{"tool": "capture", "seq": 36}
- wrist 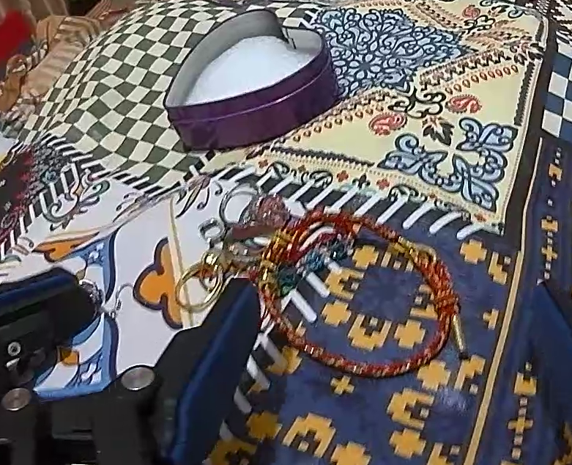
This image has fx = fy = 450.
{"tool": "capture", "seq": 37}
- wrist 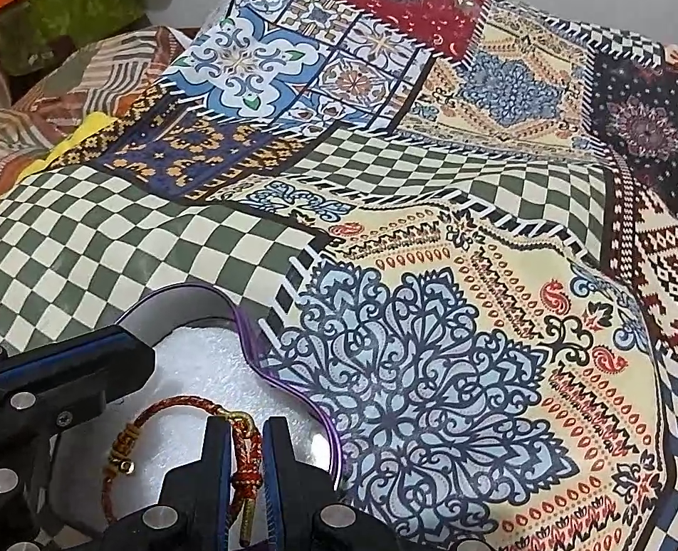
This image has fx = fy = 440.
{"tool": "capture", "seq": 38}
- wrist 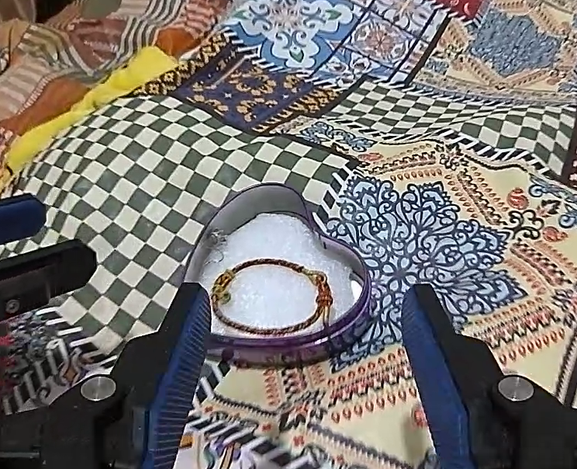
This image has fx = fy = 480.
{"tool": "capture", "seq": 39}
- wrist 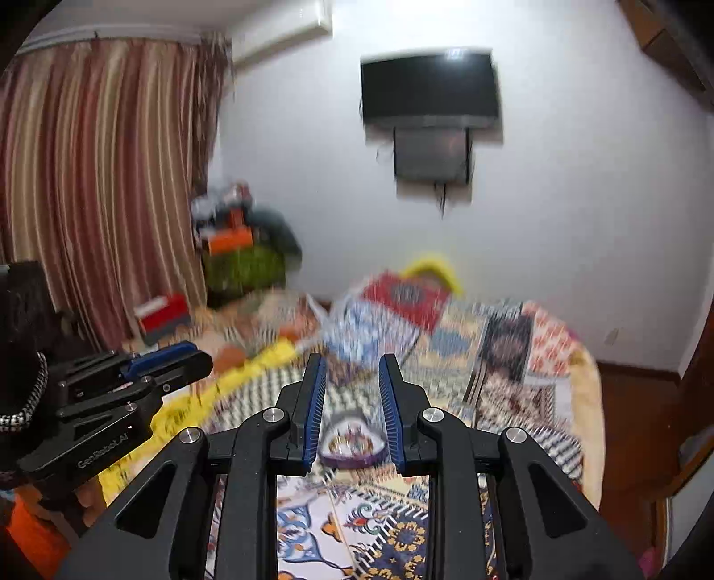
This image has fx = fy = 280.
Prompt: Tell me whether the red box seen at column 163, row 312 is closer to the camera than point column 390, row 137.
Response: Yes.

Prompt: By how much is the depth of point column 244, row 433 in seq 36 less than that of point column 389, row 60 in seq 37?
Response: 0.274 meters.

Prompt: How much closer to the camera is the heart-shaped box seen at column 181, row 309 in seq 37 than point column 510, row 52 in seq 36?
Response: 0.047 meters.

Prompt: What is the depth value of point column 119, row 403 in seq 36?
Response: Approx. 0.074 meters.

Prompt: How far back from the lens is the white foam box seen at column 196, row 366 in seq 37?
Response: Approx. 0.149 meters.

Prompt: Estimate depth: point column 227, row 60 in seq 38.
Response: Approx. 0.439 meters.

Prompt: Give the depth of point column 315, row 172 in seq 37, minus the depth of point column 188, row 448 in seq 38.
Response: 0.066 meters.

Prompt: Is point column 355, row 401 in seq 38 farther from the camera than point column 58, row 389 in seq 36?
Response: Yes.

